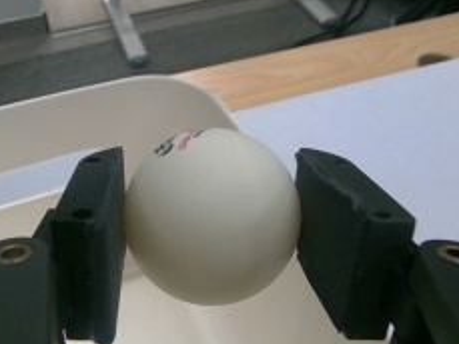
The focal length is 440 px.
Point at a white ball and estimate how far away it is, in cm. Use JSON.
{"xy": [213, 217], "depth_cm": 9.8}
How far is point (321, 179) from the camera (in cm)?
9.8
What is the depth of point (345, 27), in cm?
178.7
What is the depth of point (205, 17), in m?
1.833
